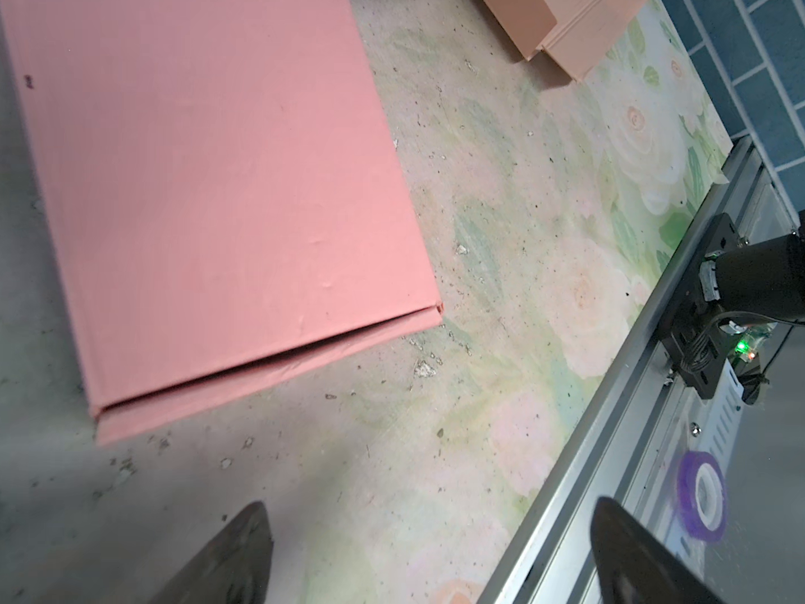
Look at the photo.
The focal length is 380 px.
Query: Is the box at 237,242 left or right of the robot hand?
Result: Left
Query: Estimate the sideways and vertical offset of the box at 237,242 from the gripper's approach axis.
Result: 2.1 in to the left and 2.1 in up
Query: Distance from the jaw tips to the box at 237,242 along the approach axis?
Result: 1.7 in
